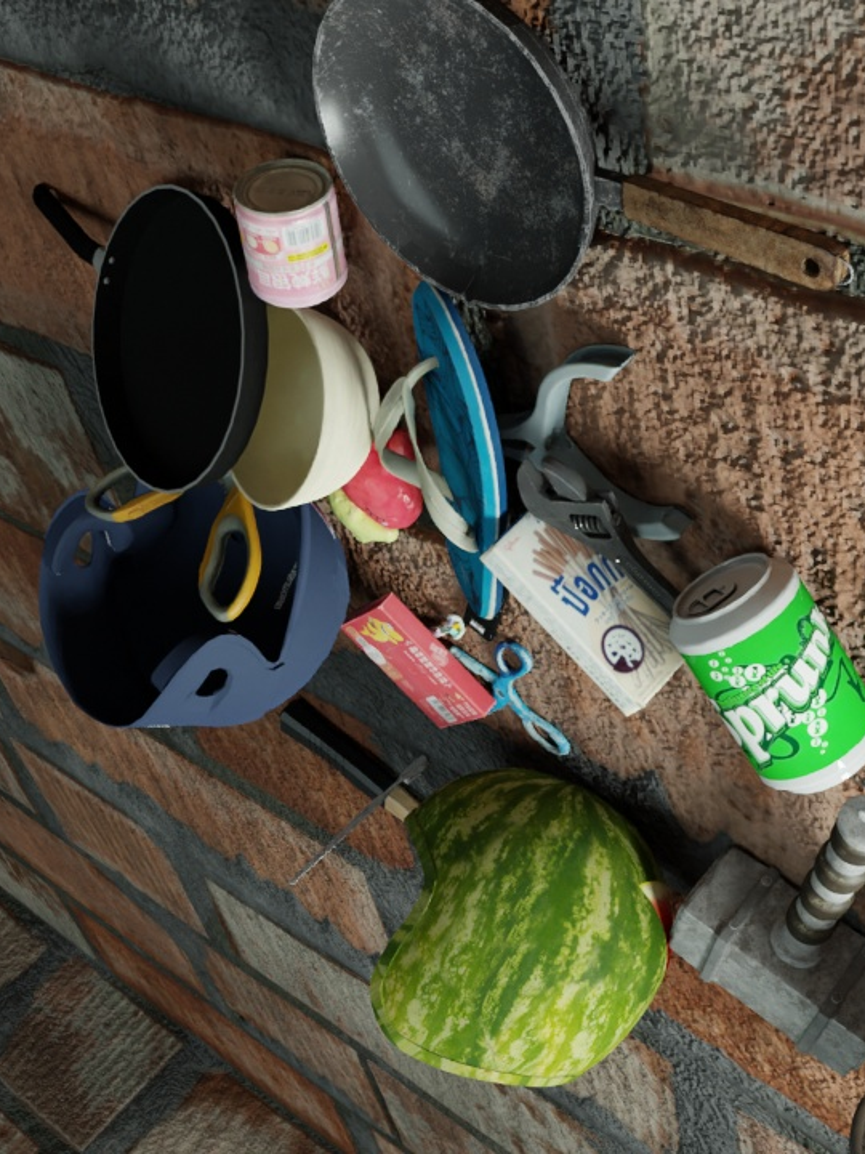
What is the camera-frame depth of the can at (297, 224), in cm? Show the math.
Opposite edges: (291, 157), (292, 309)
Physical span across the line of sight ≈ 10.1 cm
Span in the image = √((292 − 291)² + (309 − 157)²) = 152 px
Focal length ≈ 1470 px
Depth = focal length × physical span / span in the image = 1470 × 10.1 / 152 = 97.7 cm
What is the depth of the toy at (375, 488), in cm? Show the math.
Opposite edges: (331, 512), (409, 434)
Physical span across the line of sight ≈ 8.5 cm
Span in the image = √((409 − 331)² + (512 − 434)²) = 110 px
Depth = focal length × physical span / span in the image = 1470 × 8.5 / 110 = 113.6 cm
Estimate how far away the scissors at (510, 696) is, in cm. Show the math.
Opposite edges: (450, 648), (570, 753)
Physical span across the line of sight ≈ 13.5 cm
Span in the image = √((570 − 450)² + (753 − 648)²) = 159 px
Depth = focal length × physical span / span in the image = 1470 × 13.5 / 159 = 124.8 cm
